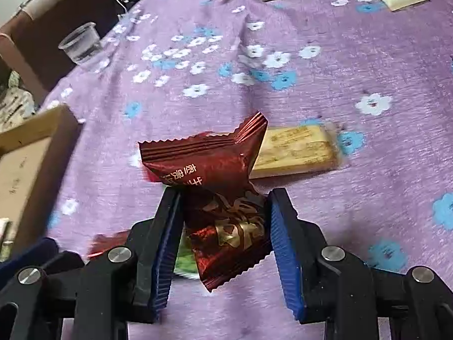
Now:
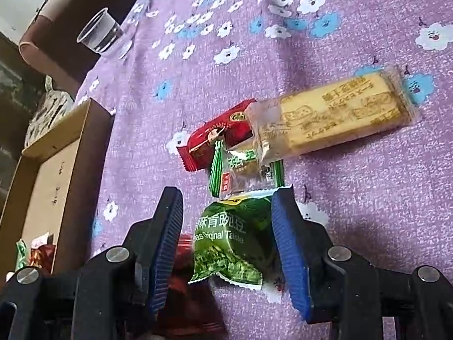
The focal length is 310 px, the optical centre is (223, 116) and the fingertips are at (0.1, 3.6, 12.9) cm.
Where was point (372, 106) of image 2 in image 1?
[309, 151]
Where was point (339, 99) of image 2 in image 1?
[283, 141]
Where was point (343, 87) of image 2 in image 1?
[288, 132]
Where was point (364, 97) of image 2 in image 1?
[304, 142]
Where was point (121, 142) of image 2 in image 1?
[87, 149]
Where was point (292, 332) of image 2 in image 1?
[219, 319]
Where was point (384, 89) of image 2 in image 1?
[320, 139]
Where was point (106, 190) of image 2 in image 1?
[67, 188]
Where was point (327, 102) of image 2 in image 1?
[273, 142]
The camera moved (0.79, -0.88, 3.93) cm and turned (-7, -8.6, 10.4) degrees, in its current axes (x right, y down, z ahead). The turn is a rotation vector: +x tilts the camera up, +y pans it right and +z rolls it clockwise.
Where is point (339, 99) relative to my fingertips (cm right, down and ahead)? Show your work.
Same point in image 1: (283, 141)
Lens distortion: too large to triangulate
Depth ≈ 16.2 cm
Right of the camera ≈ 6.4 cm
Down from the camera ≈ -0.9 cm
Offset = (right, down, depth) - fingertips = (6.4, -0.9, 16.2) - (0.1, 3.6, 12.9) = (6.3, -4.5, 3.3) cm
Would the fingertips close on that exact spot? no
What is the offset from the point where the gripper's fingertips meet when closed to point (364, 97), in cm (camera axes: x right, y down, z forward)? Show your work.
Same point in image 1: (304, 142)
Lens distortion: too large to triangulate
Depth ≈ 15.6 cm
Right of the camera ≈ 7.7 cm
Down from the camera ≈ -1.0 cm
Offset = (right, down, depth) - fingertips = (7.7, -1.0, 15.6) - (0.1, 3.6, 12.9) = (7.6, -4.6, 2.7) cm
Would the fingertips close on that exact spot? no
